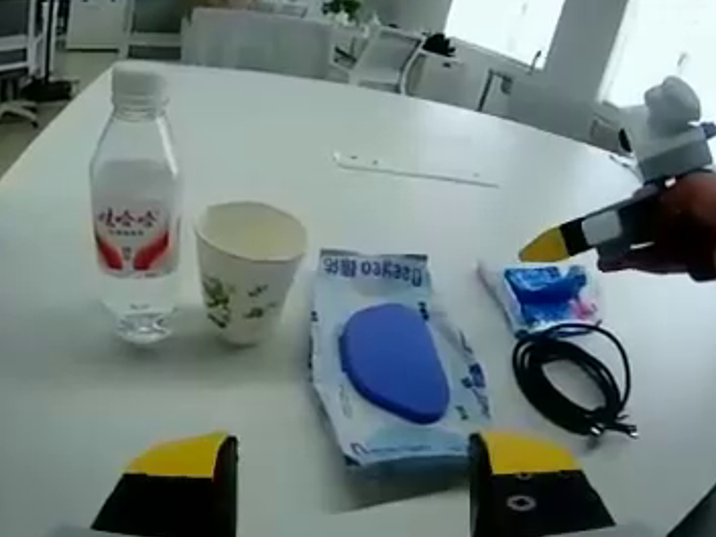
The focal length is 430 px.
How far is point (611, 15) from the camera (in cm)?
234.2
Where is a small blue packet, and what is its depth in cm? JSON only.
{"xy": [542, 295], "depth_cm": 40.1}
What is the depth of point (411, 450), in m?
0.223
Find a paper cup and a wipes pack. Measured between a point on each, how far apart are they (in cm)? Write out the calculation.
Paper cup: pixel (249, 269), depth ≈ 24.5 cm
Wipes pack: pixel (393, 359), depth ≈ 29.8 cm
Difference across the image ≈ 11.1 cm
Depth difference = 29.8 - 24.5 = 5.3 cm
Total distance = √(difference across the image² + depth difference²) = √(11.1² + 5.3²) = 12.3 cm
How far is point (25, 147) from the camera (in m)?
1.997
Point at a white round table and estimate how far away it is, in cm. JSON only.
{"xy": [302, 377], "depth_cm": 27.8}
